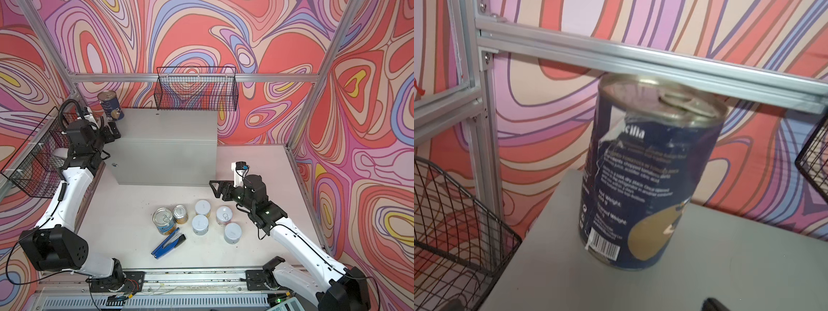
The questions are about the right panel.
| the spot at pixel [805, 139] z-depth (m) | 0.373 |
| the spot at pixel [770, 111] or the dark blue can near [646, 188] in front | dark blue can near [646, 188] |
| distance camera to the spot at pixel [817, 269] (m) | 0.220 |
